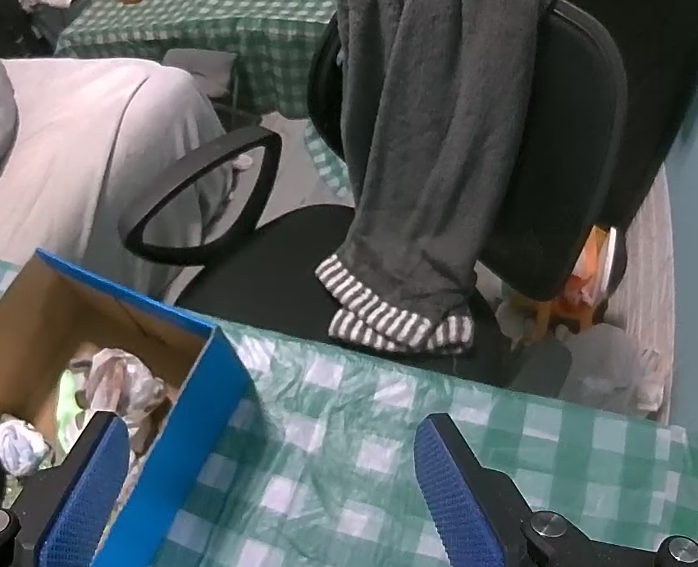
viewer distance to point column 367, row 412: 17 inches
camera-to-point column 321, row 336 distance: 29 inches
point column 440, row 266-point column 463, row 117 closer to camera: point column 463, row 117
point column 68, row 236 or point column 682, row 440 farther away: point column 68, row 236
